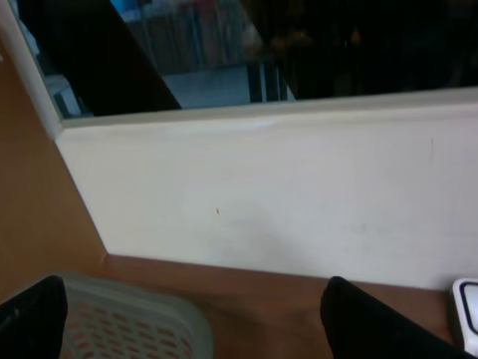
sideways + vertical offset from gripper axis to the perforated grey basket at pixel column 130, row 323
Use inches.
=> left by 3.1in and down by 11.0in
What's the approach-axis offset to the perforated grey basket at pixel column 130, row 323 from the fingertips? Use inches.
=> 8.8in
